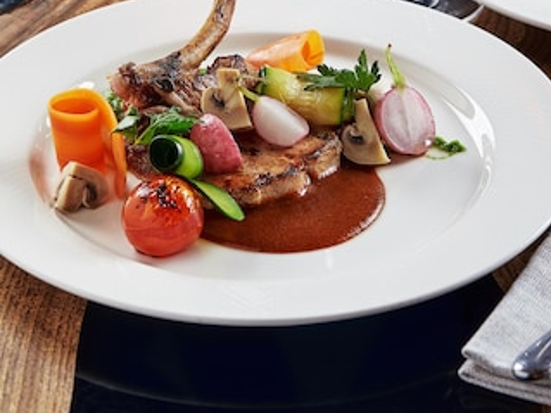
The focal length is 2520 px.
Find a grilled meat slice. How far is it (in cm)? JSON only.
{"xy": [265, 168], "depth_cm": 115.6}
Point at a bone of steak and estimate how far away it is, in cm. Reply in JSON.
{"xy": [177, 66], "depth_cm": 120.9}
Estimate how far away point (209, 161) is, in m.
1.15
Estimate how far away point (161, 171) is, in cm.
114.3
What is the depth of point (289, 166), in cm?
115.6
